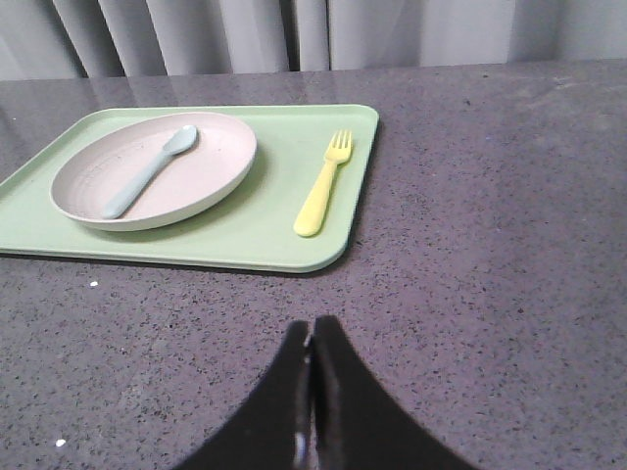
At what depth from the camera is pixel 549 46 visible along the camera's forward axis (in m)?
0.60

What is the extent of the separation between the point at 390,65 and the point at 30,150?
471mm

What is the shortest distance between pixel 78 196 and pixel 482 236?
1.196 ft

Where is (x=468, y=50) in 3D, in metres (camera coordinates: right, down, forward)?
(0.204, -0.223, 0.626)

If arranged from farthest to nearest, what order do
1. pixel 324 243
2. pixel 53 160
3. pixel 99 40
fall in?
pixel 99 40 > pixel 53 160 > pixel 324 243

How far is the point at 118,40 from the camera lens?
73.9 cm

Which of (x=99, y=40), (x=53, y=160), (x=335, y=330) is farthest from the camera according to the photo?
(x=99, y=40)

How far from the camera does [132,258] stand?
38.5 cm

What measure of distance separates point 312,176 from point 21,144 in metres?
0.38

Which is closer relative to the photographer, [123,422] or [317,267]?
[123,422]

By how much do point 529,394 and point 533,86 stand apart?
39.8 cm

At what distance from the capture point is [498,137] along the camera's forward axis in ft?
1.55

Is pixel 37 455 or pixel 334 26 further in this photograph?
pixel 334 26

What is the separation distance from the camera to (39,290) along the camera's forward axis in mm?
383

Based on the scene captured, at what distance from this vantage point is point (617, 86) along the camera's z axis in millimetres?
523

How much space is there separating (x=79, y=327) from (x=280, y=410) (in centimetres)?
31.9

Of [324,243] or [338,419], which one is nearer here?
[338,419]

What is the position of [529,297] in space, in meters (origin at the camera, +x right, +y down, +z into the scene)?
(0.143, 0.048, 0.317)

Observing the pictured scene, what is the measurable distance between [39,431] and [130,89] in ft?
1.72

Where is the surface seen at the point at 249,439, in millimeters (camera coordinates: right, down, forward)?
(-9, 30, 68)

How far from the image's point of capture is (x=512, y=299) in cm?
31.7

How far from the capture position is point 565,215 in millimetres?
373

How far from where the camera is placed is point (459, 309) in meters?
0.32
